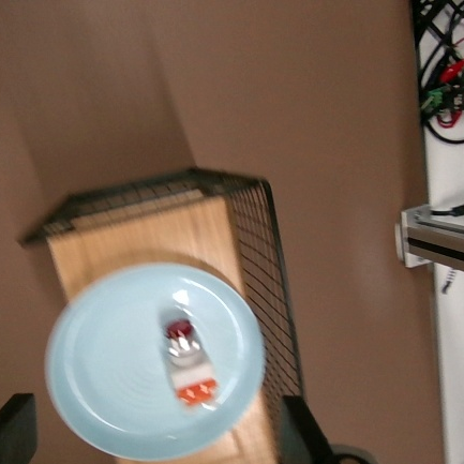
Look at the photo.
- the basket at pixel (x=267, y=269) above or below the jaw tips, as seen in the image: Above.
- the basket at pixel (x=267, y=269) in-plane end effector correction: Right by 71 millimeters and up by 44 millimeters.
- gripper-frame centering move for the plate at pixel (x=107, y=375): Left by 58 millimeters and down by 56 millimeters.
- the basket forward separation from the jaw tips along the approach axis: 148 millimeters.
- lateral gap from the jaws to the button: Right by 12 millimeters.
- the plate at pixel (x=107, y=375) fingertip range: 215 millimeters.
